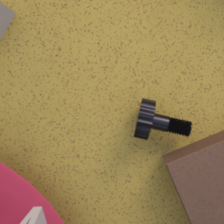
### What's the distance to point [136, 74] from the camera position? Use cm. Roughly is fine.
I'd estimate 18 centimetres.

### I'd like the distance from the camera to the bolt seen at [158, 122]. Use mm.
Its depth is about 163 millimetres.

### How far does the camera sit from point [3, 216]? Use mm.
192 millimetres or so.

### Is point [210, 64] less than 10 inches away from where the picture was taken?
Yep.

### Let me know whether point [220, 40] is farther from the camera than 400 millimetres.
Nope.

